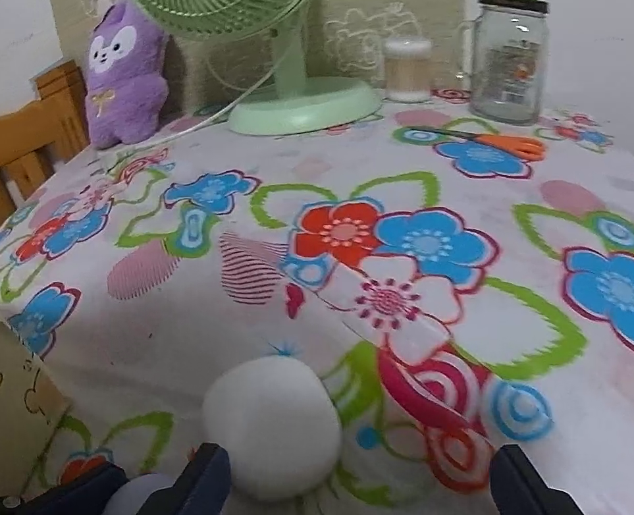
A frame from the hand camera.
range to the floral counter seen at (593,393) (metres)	0.129
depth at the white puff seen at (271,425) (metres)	0.124
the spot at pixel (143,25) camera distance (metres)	0.432
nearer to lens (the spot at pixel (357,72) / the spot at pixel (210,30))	spot at pixel (210,30)
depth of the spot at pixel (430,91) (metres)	0.452
